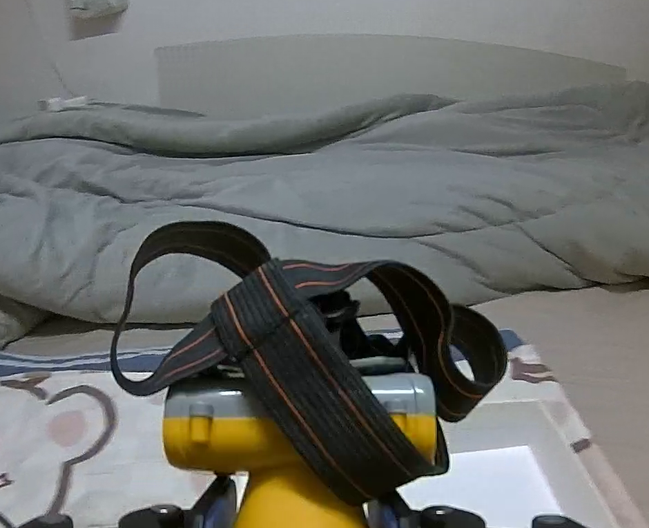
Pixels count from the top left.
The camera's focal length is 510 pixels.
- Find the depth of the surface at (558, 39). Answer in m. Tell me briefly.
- Close to 1.116 meters.
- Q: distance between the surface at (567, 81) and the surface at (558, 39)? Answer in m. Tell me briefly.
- That's roughly 0.111 meters.
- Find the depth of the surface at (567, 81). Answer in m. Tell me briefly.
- 1.144 meters or so.
